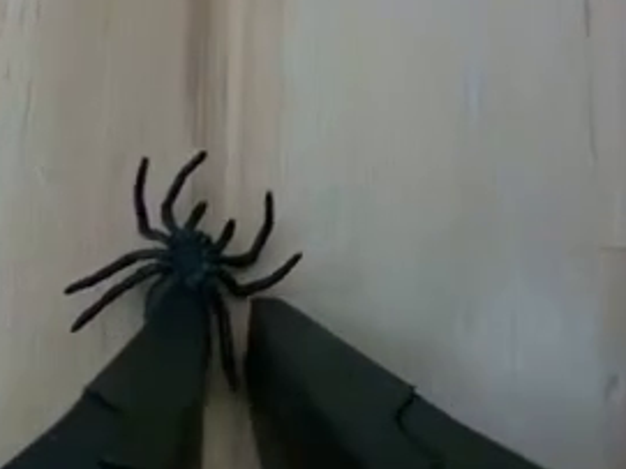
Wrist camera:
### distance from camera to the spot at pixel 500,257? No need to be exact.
4 inches.

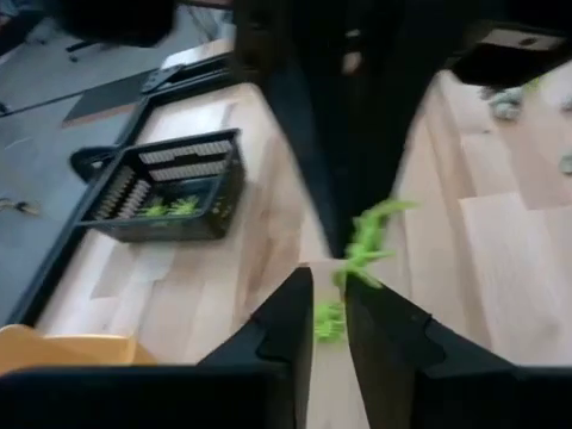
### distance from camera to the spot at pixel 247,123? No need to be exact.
19 inches.

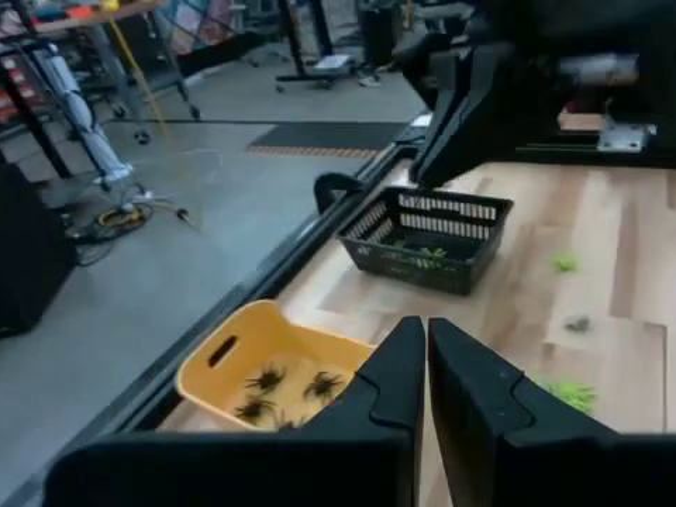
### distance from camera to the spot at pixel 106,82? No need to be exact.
177 inches.

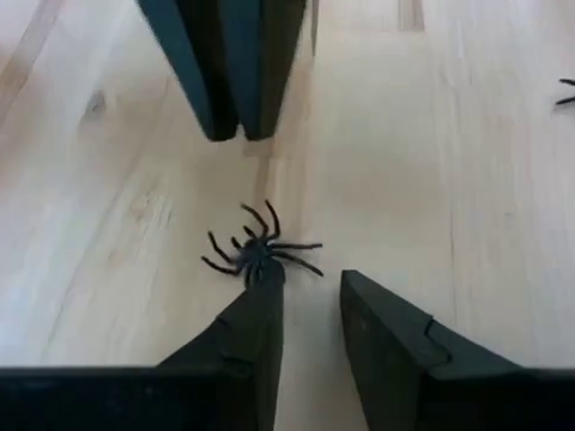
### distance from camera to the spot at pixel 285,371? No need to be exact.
4 inches.

